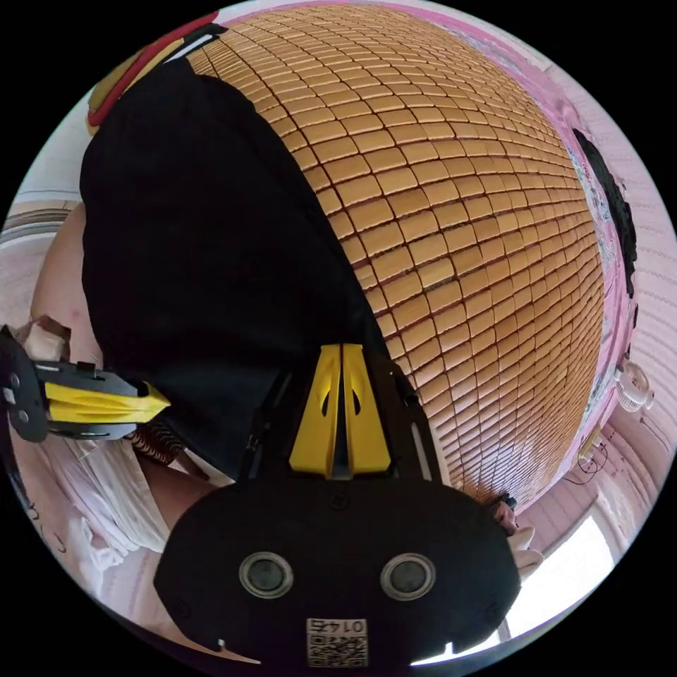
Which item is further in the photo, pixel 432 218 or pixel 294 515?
pixel 432 218

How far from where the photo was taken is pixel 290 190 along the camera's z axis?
14.0 centimetres

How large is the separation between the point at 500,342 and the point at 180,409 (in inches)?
16.97

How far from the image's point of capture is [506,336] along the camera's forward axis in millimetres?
213

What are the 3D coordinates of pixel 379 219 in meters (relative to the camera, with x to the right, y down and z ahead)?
(0.037, -0.117, 0.161)

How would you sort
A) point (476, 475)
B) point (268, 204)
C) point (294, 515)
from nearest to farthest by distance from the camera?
point (294, 515), point (268, 204), point (476, 475)

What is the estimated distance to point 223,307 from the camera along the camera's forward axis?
0.167 m

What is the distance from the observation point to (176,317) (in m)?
0.164

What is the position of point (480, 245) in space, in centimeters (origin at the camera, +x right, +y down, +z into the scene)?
(16.0, -11.3, 17.3)

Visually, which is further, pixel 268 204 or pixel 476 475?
pixel 476 475

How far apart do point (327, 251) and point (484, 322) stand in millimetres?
201

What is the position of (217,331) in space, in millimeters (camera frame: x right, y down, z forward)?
(-120, -13, 173)

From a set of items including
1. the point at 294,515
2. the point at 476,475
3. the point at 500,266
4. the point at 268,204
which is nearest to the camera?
the point at 294,515

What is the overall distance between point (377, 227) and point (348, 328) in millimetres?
99

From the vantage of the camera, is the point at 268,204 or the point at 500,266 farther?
the point at 500,266

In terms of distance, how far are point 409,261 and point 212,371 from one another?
9.07 inches

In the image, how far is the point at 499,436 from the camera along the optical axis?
27.5 cm

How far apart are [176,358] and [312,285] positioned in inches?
6.76

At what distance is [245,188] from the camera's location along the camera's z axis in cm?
13.3

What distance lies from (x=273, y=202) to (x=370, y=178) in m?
0.093

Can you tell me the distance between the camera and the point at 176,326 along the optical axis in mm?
166

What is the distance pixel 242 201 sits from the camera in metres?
0.137

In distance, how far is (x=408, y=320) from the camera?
0.194 meters
